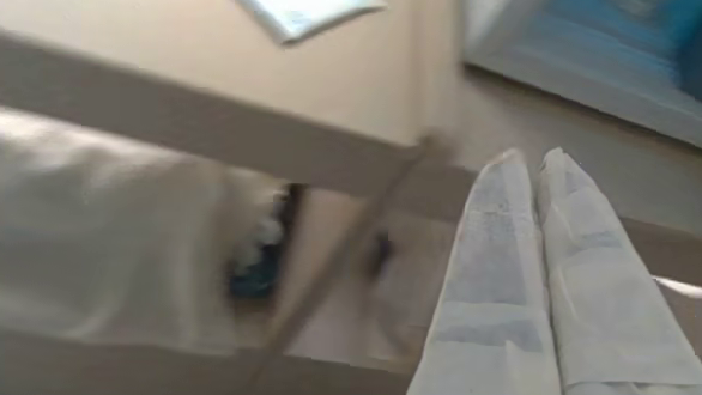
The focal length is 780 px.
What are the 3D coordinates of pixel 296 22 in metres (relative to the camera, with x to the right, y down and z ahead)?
(-0.044, -0.150, 0.682)

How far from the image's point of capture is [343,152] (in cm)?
67.1

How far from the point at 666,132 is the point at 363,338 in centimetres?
53.6

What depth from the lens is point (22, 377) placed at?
1.174m

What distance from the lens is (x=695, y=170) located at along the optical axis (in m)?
0.796

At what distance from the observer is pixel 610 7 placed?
79.2 centimetres

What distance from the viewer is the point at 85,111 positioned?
0.648m

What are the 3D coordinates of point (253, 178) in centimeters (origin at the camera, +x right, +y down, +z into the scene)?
(-11.2, -2.2, 94.9)

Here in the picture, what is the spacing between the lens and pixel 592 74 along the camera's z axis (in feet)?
2.391

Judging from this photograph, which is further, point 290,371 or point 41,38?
point 290,371

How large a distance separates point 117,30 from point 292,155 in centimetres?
16.5

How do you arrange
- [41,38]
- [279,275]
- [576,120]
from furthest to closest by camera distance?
[279,275] → [576,120] → [41,38]

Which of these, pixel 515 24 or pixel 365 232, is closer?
pixel 515 24

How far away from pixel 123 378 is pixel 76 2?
27.26 inches

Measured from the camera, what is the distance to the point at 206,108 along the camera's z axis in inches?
24.87

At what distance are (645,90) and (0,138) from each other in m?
0.682

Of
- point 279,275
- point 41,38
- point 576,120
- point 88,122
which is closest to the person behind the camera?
point 41,38

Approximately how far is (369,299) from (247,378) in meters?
0.210

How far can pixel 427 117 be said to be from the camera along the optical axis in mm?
655

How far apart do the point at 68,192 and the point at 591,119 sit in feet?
1.908

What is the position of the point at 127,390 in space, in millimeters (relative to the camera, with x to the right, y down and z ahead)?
(-327, 289, 1202)

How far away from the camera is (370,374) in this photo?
1117 mm

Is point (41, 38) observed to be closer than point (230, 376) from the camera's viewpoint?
Yes
